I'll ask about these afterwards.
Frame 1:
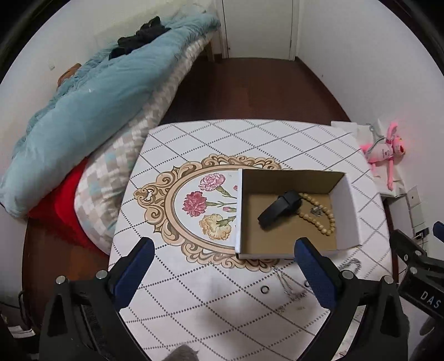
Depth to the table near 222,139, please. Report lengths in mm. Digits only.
364
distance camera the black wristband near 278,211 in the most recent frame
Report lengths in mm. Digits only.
230
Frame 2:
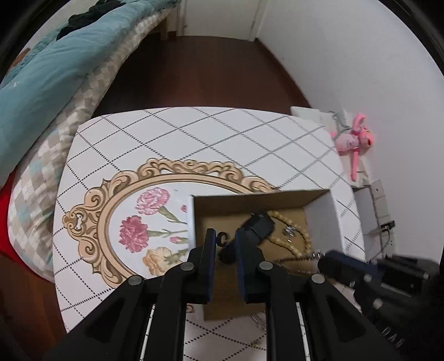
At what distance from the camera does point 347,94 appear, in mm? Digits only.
623
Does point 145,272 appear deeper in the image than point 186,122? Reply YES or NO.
NO
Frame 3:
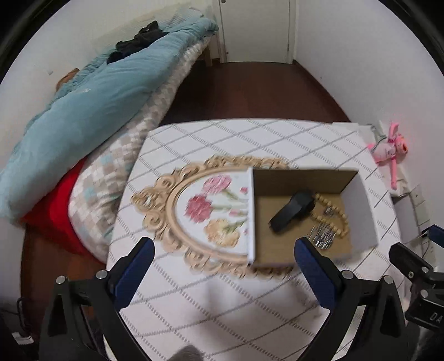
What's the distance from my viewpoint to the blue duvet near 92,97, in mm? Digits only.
274
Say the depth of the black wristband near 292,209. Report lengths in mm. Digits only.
206
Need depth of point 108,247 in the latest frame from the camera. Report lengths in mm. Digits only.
277
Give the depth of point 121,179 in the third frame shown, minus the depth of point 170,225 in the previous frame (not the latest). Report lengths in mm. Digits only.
136
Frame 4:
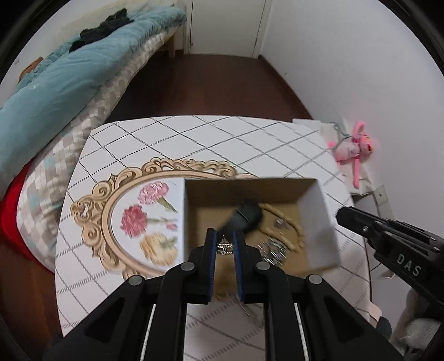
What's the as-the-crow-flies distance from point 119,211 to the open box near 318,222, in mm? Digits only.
283
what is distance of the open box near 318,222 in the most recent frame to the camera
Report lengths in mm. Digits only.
197
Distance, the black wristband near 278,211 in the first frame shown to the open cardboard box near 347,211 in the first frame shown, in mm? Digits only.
116
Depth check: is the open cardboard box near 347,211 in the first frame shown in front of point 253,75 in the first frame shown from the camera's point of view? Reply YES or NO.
YES
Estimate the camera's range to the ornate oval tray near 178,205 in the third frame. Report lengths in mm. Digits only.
275
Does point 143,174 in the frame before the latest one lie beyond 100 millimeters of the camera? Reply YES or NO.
YES
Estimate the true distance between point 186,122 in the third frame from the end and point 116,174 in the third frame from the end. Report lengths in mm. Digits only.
144
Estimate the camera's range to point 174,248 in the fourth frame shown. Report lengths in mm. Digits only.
208
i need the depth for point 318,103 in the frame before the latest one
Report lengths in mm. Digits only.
1131
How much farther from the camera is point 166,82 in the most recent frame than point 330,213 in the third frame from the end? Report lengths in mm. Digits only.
970
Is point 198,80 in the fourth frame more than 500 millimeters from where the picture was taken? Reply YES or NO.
YES
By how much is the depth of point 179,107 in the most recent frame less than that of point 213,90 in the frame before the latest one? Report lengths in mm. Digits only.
291
